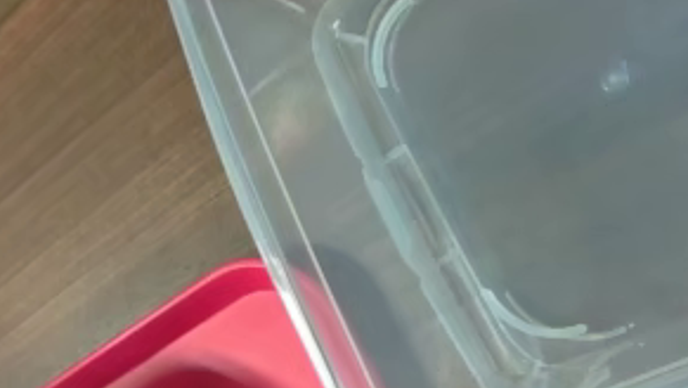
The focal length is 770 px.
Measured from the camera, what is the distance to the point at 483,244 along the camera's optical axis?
0.960 ft

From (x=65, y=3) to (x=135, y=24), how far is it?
0.06 m

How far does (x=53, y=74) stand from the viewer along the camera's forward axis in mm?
412

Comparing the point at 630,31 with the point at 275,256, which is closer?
the point at 275,256

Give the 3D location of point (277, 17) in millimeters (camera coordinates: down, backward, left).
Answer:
(-66, -288, 25)

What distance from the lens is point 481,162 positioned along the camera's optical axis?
0.969 feet

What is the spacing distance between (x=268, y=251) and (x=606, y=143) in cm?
13.2

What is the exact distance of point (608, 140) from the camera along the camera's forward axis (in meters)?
0.28

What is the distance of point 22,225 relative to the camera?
0.42m

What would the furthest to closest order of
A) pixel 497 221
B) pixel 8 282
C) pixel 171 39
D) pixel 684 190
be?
pixel 8 282
pixel 171 39
pixel 497 221
pixel 684 190

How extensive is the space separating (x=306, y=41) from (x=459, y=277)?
111 millimetres

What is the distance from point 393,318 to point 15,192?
9.43 inches

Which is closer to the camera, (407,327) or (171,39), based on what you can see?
(407,327)

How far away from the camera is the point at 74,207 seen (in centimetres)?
39.8

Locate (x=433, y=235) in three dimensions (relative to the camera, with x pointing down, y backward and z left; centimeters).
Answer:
(1.6, -30.1, -3.4)

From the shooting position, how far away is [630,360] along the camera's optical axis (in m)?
0.27

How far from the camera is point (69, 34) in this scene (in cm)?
40.8

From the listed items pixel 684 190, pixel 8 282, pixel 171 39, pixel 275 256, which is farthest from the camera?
pixel 8 282

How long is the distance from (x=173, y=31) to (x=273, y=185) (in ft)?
0.59

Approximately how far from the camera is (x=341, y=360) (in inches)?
8.23

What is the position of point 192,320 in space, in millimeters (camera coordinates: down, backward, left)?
(58, -347, 70)

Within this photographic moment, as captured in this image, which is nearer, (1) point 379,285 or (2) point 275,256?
(2) point 275,256

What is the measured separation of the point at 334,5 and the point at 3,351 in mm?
269
